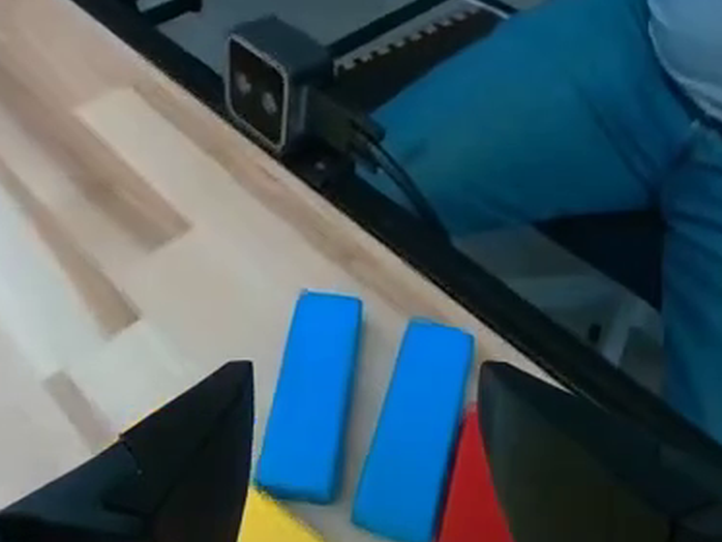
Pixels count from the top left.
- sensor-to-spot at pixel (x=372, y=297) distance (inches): 10.0
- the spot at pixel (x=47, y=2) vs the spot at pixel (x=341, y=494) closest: spot at pixel (x=341, y=494)
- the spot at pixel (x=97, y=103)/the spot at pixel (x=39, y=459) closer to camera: spot at pixel (x=39, y=459)
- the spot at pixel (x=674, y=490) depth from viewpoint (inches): 2.6
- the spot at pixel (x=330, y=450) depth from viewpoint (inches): 7.7
